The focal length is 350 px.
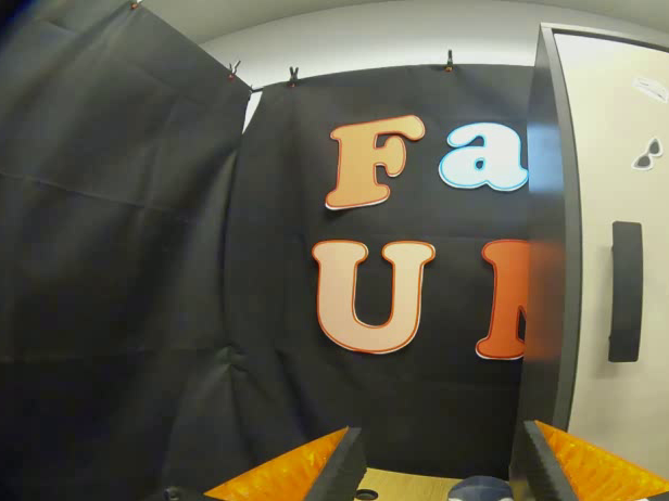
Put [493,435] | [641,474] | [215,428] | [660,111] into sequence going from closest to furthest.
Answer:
[641,474]
[660,111]
[493,435]
[215,428]

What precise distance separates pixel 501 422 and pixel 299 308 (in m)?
0.61

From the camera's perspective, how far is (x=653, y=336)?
0.22 meters

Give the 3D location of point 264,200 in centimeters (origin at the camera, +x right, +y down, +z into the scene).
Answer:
(-21.9, -17.2, 103.9)

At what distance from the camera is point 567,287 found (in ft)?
0.90

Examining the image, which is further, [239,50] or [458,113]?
[239,50]

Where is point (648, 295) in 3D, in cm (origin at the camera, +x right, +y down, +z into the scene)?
(29.4, 4.5, 22.7)

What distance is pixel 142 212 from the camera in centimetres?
80.2

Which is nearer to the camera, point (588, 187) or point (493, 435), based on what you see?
point (588, 187)

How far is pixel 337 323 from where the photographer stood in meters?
0.86

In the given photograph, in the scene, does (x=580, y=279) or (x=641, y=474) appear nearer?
(x=641, y=474)

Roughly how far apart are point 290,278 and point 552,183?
0.75 metres

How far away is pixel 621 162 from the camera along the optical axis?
0.26 metres

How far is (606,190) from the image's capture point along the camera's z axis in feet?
0.88

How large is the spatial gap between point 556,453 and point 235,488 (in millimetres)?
116

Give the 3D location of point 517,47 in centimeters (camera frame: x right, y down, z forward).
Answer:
(55.9, -83.7, 89.7)

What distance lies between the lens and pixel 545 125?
386 millimetres

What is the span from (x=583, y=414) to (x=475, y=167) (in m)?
0.73

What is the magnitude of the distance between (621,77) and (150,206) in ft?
3.29

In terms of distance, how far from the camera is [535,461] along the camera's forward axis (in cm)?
9.1

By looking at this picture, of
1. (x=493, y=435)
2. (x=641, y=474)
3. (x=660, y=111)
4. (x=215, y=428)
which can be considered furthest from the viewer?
(x=215, y=428)

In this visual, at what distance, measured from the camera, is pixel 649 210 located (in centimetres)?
24.0

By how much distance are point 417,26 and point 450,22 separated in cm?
12.7
